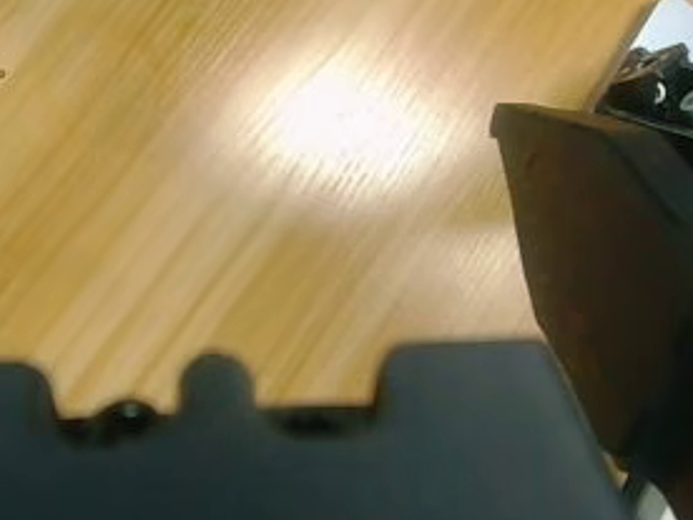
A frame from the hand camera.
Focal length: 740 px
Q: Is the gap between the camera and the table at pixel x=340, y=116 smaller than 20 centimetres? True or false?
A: False
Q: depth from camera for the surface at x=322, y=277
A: Approx. 32.3 centimetres
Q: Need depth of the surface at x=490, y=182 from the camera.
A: Approx. 35.1 centimetres
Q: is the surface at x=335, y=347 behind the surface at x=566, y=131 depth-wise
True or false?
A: True
